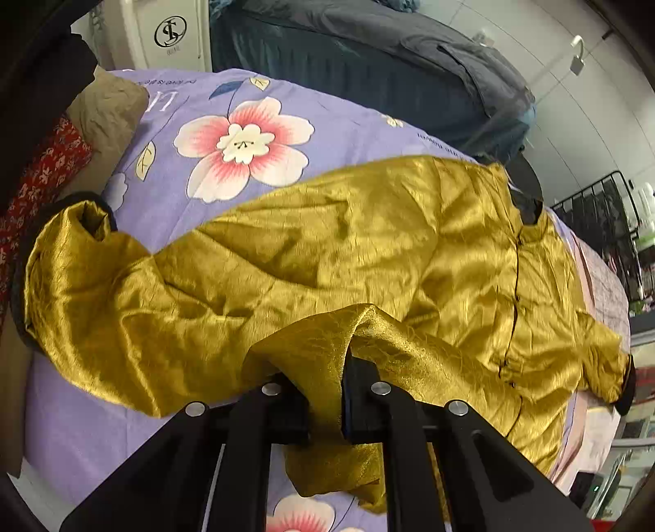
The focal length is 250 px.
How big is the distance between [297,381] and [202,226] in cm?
18.6

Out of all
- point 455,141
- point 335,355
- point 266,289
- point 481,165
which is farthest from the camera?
point 455,141

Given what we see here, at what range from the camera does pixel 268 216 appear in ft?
0.73

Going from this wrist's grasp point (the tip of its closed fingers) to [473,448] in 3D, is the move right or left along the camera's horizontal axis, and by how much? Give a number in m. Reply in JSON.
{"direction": "right", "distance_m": 0.040}

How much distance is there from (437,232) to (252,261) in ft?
0.68

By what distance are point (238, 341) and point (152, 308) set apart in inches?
3.50

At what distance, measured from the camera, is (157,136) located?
23.6 cm

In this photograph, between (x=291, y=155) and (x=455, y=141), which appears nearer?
(x=291, y=155)

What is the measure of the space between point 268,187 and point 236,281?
11.4cm

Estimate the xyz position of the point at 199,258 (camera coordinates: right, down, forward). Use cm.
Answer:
(-11.2, -1.3, 19.9)

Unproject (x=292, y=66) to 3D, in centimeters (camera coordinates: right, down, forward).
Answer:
(-15.2, -92.3, 82.1)

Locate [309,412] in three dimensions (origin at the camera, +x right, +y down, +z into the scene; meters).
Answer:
(-0.006, 0.045, 0.073)

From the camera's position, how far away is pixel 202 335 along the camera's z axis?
186 millimetres

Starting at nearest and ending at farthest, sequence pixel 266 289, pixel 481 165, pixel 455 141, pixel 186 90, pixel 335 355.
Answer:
pixel 335 355
pixel 266 289
pixel 186 90
pixel 481 165
pixel 455 141

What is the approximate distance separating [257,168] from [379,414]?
0.874 ft

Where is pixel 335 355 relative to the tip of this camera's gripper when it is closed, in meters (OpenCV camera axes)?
(0.003, -0.006, -0.046)

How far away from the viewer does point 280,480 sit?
6.91 inches

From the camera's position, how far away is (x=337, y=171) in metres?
0.25

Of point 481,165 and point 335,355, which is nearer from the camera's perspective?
point 335,355

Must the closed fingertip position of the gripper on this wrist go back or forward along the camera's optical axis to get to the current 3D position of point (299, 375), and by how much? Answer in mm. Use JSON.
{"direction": "back", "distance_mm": 51}

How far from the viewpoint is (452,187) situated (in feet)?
0.96

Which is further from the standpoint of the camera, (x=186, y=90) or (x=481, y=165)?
(x=481, y=165)

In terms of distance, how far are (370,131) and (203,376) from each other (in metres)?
0.36

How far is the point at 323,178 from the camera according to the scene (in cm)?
24.2

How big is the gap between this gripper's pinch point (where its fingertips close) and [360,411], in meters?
0.06

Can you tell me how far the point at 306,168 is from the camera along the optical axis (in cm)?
27.0

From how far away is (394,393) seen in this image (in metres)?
0.07
